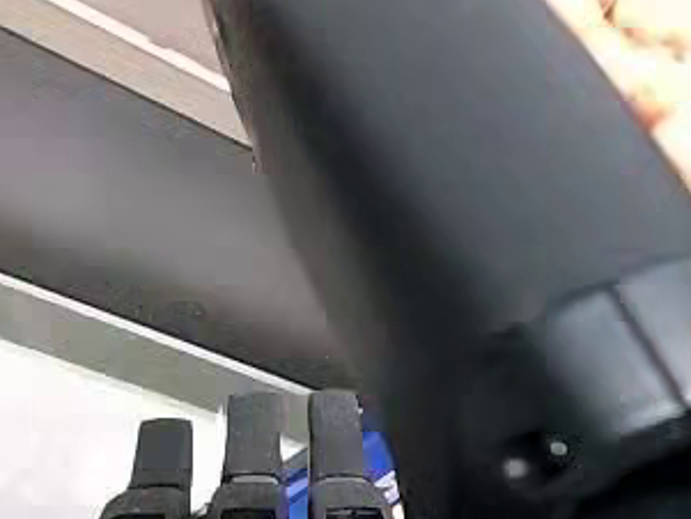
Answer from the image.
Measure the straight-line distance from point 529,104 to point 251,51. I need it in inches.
1.5 in
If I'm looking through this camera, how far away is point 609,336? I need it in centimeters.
5.0 cm
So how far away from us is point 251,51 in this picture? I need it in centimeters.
8.6 cm
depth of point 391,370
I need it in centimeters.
6.0 cm
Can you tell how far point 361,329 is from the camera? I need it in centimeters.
6.5 cm
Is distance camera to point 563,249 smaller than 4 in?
Yes
